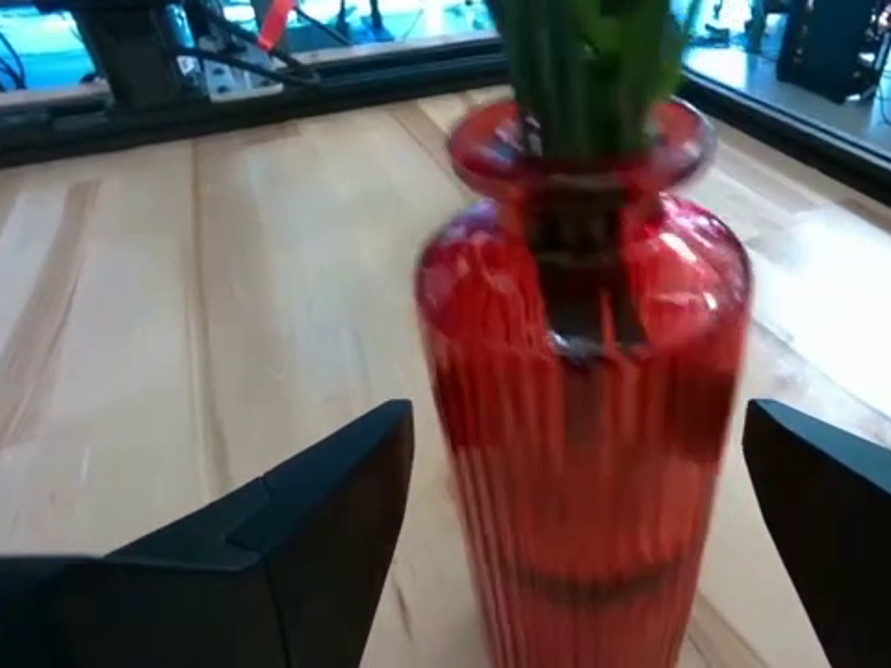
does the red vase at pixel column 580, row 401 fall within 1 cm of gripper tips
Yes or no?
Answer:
no
